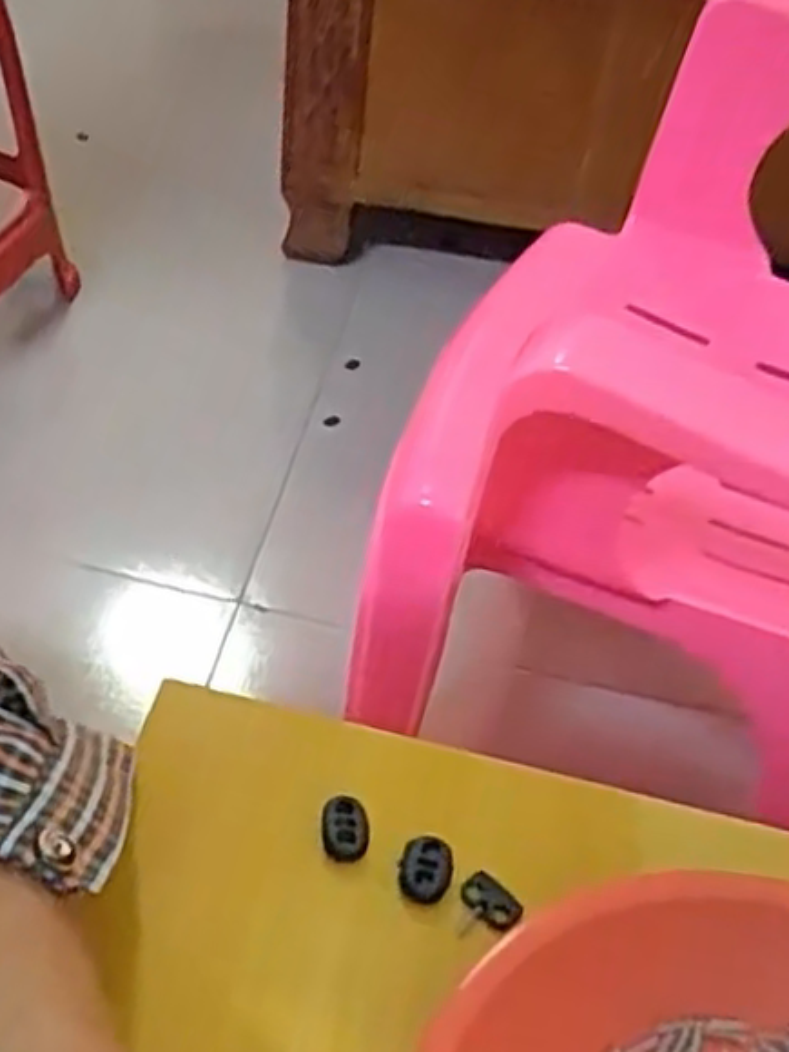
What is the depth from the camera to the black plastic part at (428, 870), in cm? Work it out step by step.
Opposite edges: (426, 835), (426, 906)
Physical span across the line of sight ≈ 2.2 cm
Span in pixels = 906 - 835 = 71 px
Focal length ≈ 1190 px
Depth = focal length * physical span / span in pixels = 1190 * 2.2 / 71 = 36.9 cm
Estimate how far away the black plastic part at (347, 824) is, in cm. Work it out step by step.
Opposite edges: (344, 794), (344, 863)
Physical span across the line of sight ≈ 2.2 cm
Span in pixels = 863 - 794 = 69 px
Depth = focal length * physical span / span in pixels = 1190 * 2.2 / 69 = 37.9 cm
